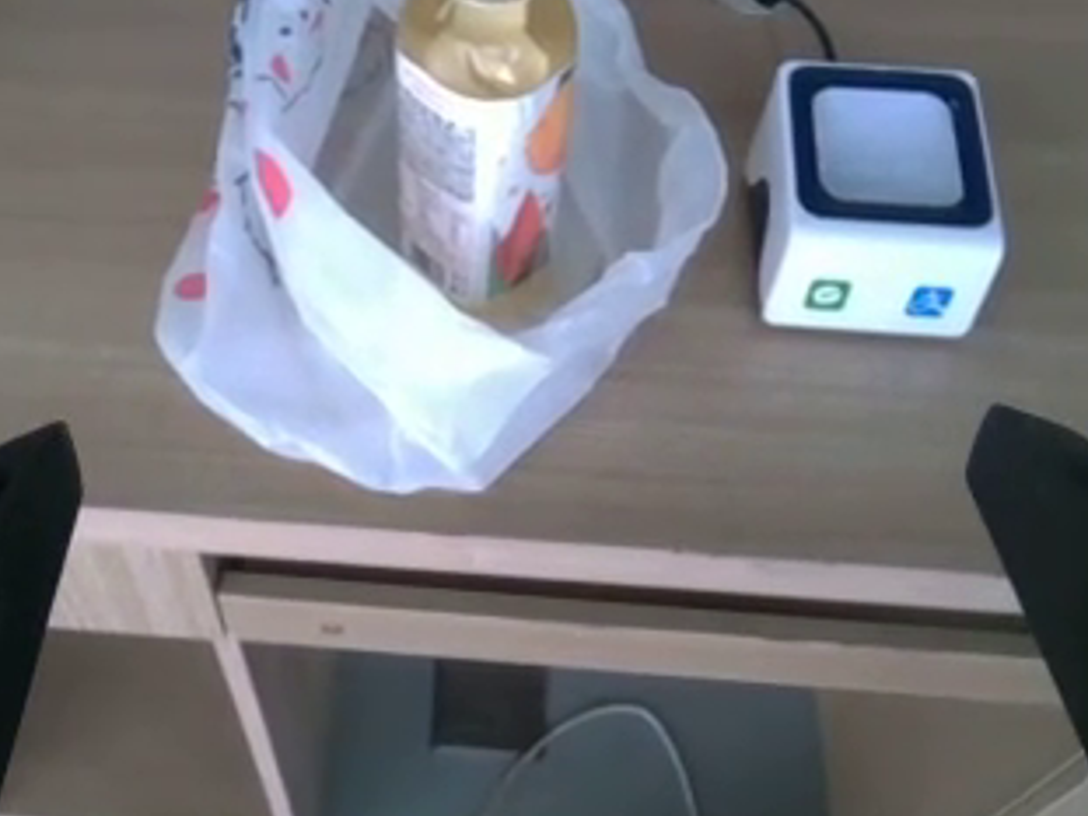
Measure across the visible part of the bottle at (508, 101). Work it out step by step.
Physical size ≈ 6.7 cm
Endpoints: (402, 96), (573, 105)
Size in the image = √((573 − 402)² + (105 − 96)²) = 171 px
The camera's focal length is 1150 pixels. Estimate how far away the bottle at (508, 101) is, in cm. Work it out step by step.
Distance = focal length × physical size ÷ size in the image = 1150 × 6.7 ÷ 171 = 45.1 cm
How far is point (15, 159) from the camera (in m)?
0.58
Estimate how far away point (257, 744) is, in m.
0.77
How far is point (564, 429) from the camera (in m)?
0.49
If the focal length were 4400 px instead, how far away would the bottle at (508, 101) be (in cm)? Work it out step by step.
Distance = focal length × physical size ÷ size in the image = 4400 × 6.7 ÷ 171 = 172.4 cm
